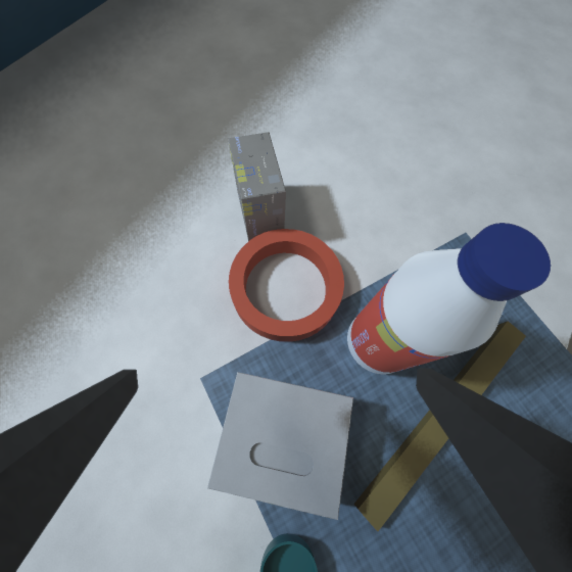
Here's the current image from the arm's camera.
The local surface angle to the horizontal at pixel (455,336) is 65 degrees.
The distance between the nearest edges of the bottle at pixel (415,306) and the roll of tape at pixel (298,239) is 1.8 cm.
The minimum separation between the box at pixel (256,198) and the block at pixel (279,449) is 13.0 cm.
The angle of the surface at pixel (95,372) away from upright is 90 degrees.
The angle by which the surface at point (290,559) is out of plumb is 90 degrees.
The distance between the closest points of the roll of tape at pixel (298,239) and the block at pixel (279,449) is 3.7 cm.
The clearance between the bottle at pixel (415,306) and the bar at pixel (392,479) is 3.7 cm.
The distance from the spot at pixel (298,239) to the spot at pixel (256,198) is 5.9 cm.
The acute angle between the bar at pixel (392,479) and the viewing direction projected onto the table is 42 degrees.
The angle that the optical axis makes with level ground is 69 degrees.
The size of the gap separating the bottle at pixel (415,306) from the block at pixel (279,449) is 3.3 cm.
